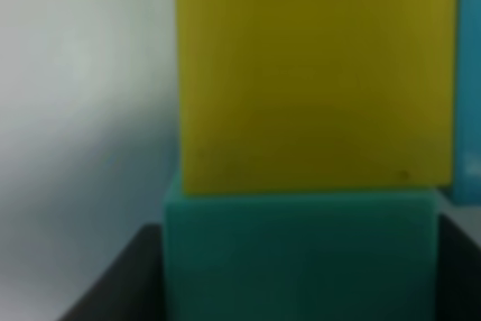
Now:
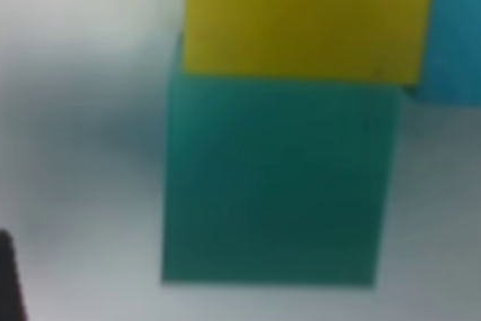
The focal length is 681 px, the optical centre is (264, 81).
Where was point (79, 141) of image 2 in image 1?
[76, 272]
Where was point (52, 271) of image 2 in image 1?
out of view
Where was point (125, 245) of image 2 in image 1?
out of view
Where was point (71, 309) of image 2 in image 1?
out of view
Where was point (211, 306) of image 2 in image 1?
out of view
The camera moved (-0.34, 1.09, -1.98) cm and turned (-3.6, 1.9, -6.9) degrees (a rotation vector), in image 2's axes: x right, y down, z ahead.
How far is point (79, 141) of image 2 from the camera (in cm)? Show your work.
In image 1: (76, 272)
Lens distortion: small
Without the rotation = (76, 272) rotated by (3.6, -1.9, 6.9) degrees = (35, 203)
Shift in y = 203 - 141 = 62 px
Pixels from centre = 203 - 81 = 122 px
Depth = (focal length · move down - pixels from centre · move ahead) / shift = (681 · 1.09 - 122 · (-1.98)) / 62 = (742.29 - (-241.56)) / 62 = 983.85 / 62 = 15.9 cm
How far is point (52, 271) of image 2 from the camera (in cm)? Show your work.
In image 1: out of view, so can't triangulate
Depth by eye ≈ 16.8 cm
